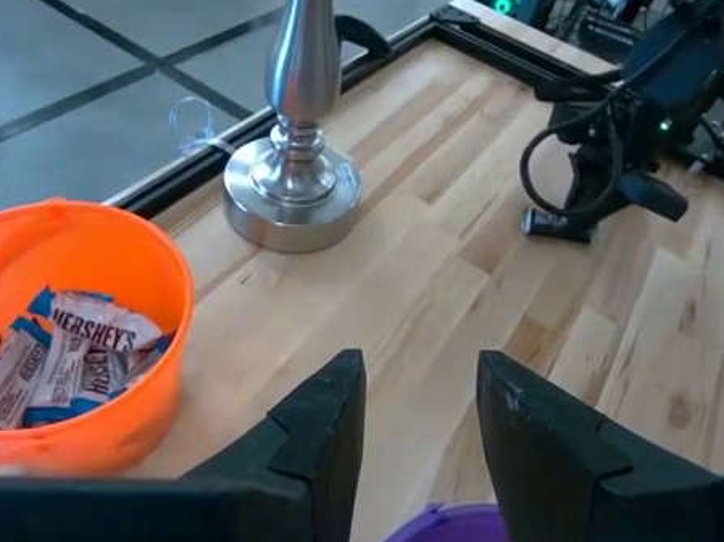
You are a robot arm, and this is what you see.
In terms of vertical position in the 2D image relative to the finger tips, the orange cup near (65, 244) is further up.
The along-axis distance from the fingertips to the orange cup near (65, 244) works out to 22 cm.
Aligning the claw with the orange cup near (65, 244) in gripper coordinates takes 21 cm left and 3 cm down.
